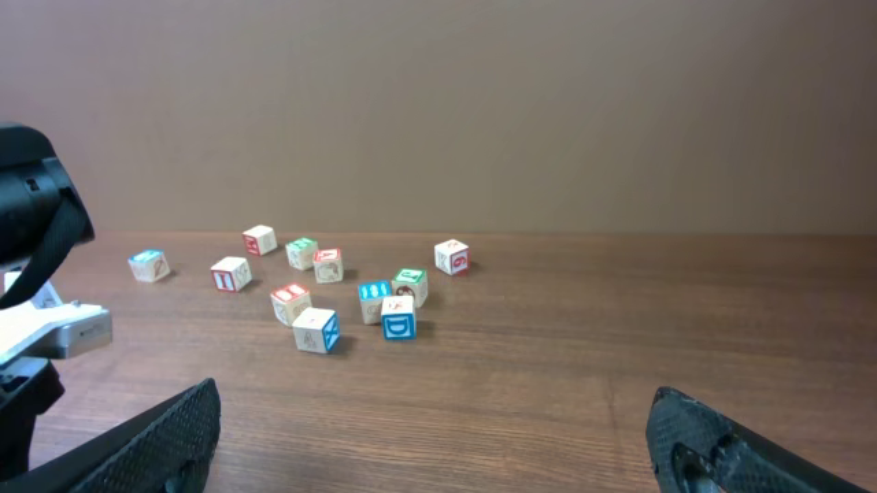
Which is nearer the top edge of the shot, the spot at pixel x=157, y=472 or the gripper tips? The gripper tips are nearer the top of the shot than the spot at pixel x=157, y=472.
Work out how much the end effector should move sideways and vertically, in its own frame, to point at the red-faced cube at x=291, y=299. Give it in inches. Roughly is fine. To center the red-faced cube at x=291, y=299 on the tool axis, the gripper moves 6 in to the left and 6 in down.
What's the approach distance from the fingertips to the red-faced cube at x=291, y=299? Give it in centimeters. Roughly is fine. Approximately 30 cm.
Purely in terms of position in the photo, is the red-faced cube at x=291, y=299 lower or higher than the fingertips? In the photo, the red-faced cube at x=291, y=299 appears higher than the fingertips.
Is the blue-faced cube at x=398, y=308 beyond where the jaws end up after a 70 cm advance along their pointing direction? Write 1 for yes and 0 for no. 0
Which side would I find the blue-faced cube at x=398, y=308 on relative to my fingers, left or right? Left, judging by the image.
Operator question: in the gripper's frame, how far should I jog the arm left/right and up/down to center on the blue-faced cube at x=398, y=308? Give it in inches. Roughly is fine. You'd move 1 in to the left and 6 in down.
